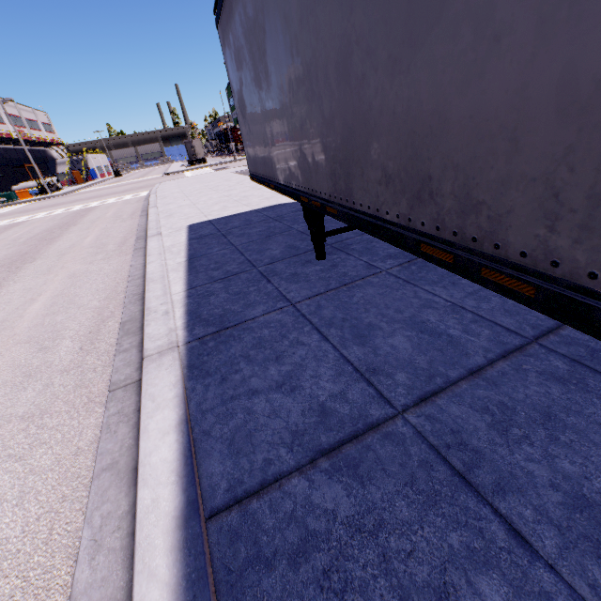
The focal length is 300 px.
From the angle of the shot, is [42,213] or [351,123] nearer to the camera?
[351,123]

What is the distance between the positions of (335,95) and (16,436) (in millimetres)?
3870

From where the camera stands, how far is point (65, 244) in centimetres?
966

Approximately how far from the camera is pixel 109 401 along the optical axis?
2725 millimetres

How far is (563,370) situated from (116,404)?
137 inches

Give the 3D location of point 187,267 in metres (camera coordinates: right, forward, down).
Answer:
(-1.89, 5.01, -0.56)

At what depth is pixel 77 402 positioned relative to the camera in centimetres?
289

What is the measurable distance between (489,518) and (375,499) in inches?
19.7

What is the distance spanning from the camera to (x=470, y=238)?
142 cm

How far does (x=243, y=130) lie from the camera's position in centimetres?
595

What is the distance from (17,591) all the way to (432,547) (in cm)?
219

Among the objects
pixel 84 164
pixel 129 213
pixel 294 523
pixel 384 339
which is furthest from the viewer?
pixel 84 164

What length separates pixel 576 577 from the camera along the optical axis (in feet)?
3.76

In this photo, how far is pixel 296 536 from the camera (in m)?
1.41

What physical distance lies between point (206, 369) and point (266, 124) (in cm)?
350

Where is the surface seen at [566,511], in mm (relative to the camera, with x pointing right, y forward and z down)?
(1178, 1330, 933)

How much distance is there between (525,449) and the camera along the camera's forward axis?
5.21ft

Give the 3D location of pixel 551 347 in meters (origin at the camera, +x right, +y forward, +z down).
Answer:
(1.82, 2.18, 0.34)

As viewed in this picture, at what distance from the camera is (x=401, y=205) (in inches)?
72.4

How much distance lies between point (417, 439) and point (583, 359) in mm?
1352

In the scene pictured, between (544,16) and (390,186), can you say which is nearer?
(544,16)

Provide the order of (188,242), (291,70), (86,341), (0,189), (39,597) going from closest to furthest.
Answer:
1. (39,597)
2. (291,70)
3. (86,341)
4. (188,242)
5. (0,189)

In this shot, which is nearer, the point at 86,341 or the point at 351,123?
the point at 351,123
